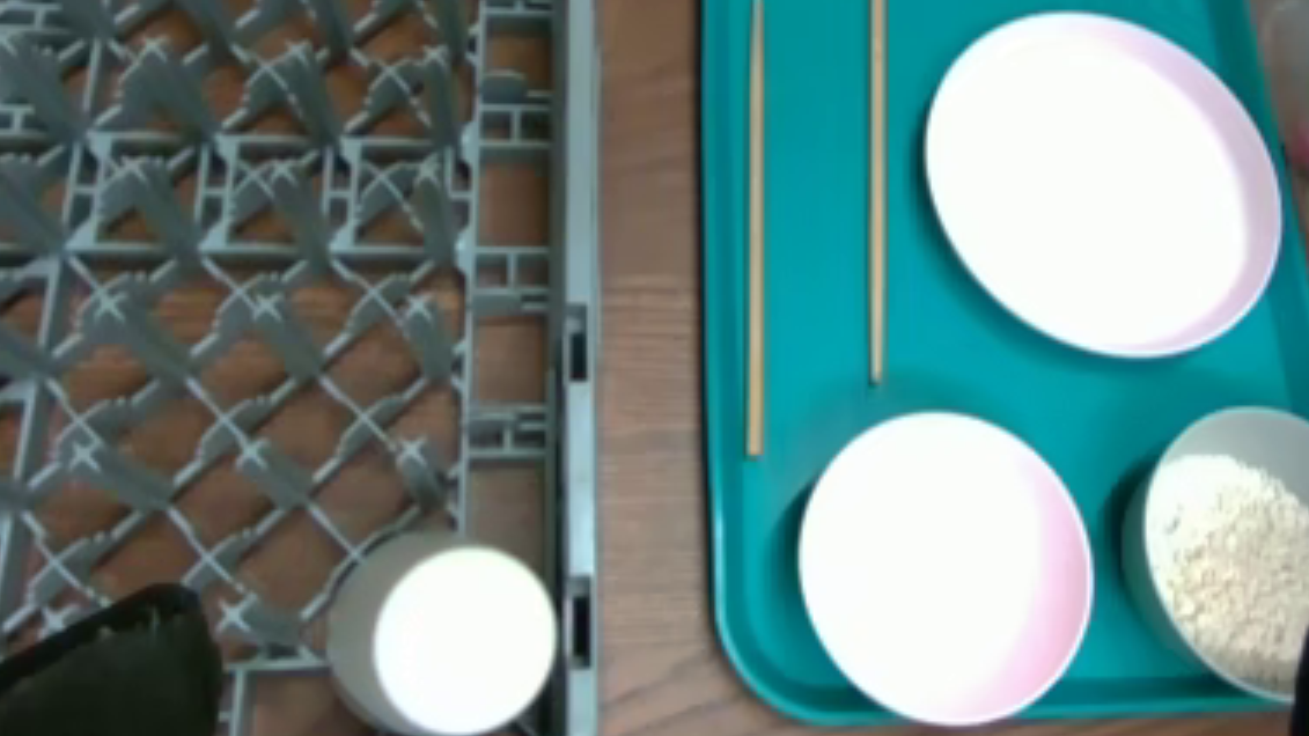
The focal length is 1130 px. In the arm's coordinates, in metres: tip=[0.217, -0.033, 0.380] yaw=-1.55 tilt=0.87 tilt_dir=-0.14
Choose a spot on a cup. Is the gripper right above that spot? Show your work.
Cup: pixel (446, 612)
Going straight down, the gripper lands at: (588, 704)
Offset right in the image ≈ -0.045 m
Offset up in the image ≈ 0.025 m
Image right, in the arm's axes = (cos(yaw), sin(yaw)) = (cos(-1.55), sin(-1.55)) = (0.021, -1.000)
Image up, in the arm's axes = (-sin(yaw), cos(yaw)) = (1.000, 0.021)
Move = offset right × image right + offset up × image up = -0.045 × (0.021, -1.000) + 0.025 × (1.000, 0.021) = (0.024, 0.046) m
Goal = tip + move = (0.217, -0.033) + (0.024, 0.046) = (0.241, 0.013) m
Distance to move = √(0.024² + 0.046²) = 0.052 m
Lined up (within 0.02 m)? 0.052 ≥ 0.02, so no
